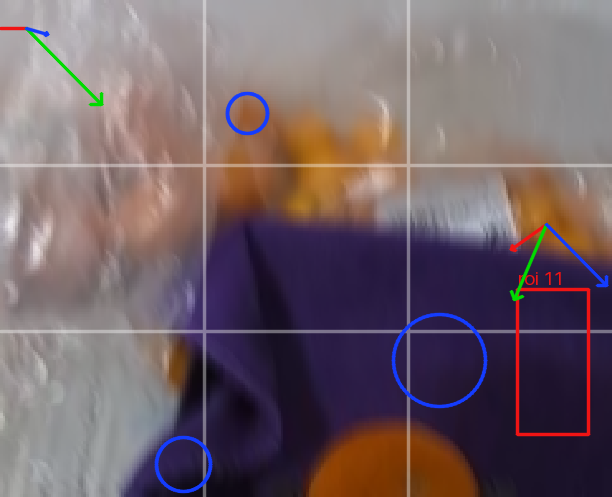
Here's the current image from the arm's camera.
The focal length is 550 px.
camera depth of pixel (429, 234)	20.2 centimetres
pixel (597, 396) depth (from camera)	19.0 centimetres
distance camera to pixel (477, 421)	18.1 centimetres
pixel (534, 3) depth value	23.0 centimetres
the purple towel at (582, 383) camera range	19.4 centimetres
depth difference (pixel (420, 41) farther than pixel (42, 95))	4.5 centimetres
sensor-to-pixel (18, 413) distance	18.1 centimetres
